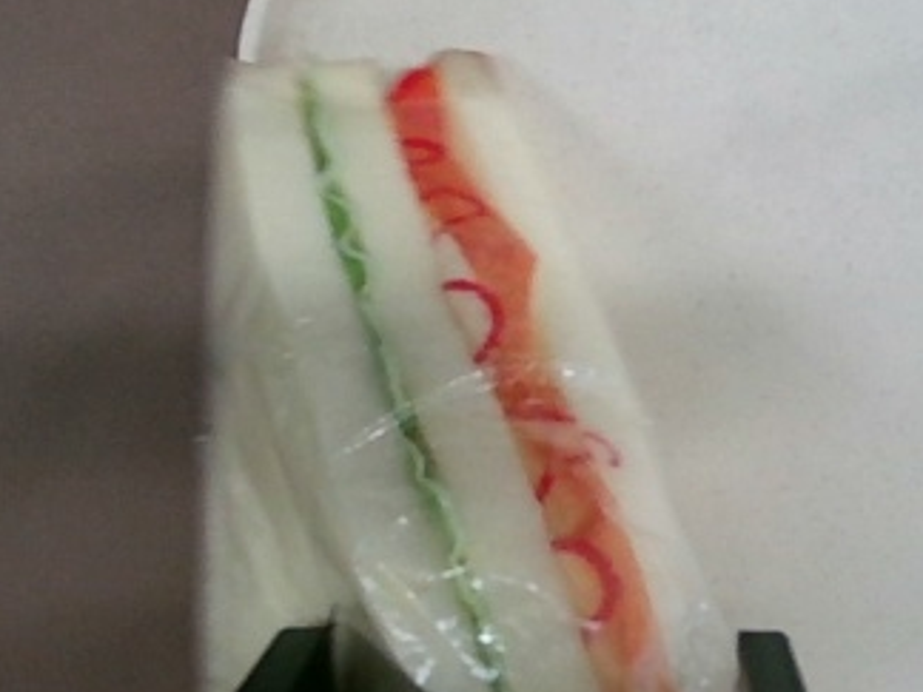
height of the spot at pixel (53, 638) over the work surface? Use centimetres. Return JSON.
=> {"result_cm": 0.0}
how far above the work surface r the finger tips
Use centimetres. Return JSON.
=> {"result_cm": 5.9}
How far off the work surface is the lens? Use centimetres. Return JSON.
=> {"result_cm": 21.5}
